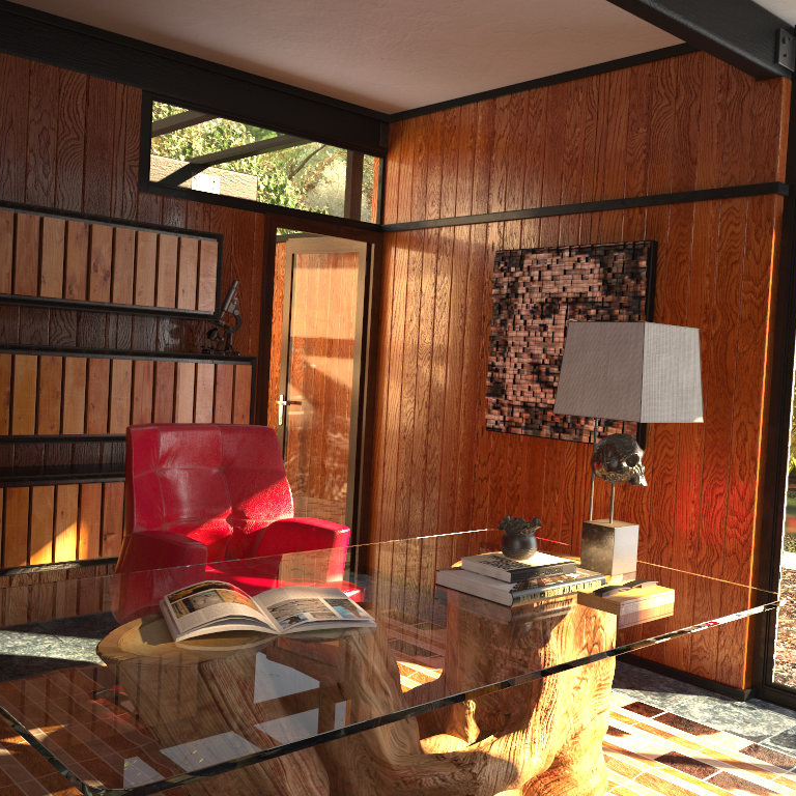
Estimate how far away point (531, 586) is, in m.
2.45
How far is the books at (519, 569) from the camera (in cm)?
248.3
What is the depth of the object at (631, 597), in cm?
235.8
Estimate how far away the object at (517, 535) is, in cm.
249.8
